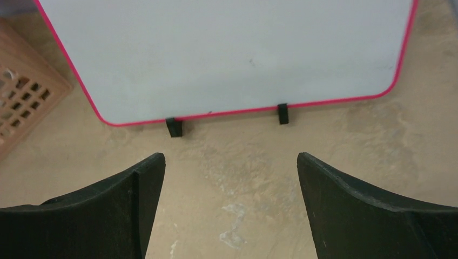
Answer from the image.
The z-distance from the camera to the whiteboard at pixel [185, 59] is 0.29 m.
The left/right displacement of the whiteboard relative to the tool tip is 0.06 m to the left.
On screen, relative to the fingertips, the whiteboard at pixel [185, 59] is higher.
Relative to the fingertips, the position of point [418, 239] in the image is lower.
